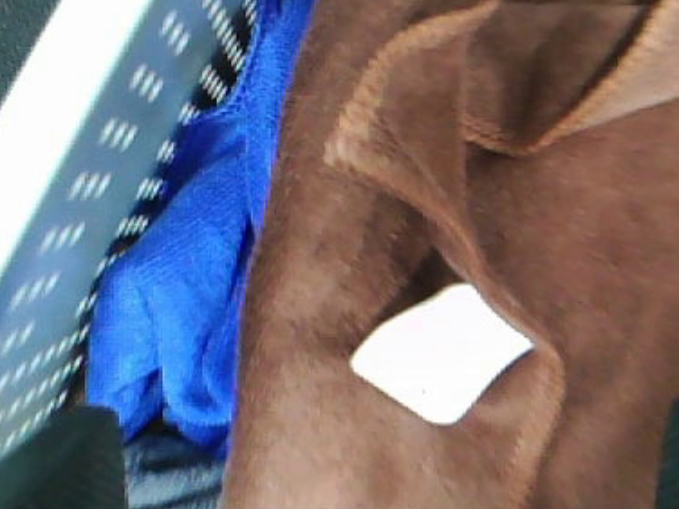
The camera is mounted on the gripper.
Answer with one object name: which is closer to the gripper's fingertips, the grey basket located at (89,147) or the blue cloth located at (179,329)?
grey basket
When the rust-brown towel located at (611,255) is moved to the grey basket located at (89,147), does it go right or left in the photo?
left
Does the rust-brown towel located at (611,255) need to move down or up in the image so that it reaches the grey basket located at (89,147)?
up
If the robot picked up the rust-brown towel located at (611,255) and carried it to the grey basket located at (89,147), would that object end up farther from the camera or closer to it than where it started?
closer
